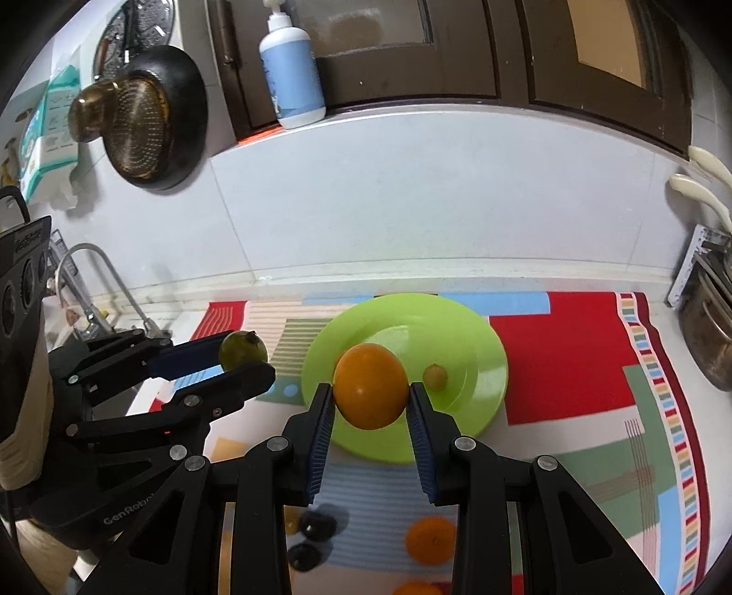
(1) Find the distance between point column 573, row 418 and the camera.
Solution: About 218mm.
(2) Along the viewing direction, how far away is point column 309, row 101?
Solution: About 241mm.
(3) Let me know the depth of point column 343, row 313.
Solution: About 356mm.
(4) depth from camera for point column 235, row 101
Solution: About 277mm.
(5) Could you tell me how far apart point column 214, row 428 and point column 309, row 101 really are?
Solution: About 388mm.
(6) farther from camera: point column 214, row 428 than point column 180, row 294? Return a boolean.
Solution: False
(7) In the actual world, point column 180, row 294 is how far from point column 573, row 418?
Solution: About 625mm.
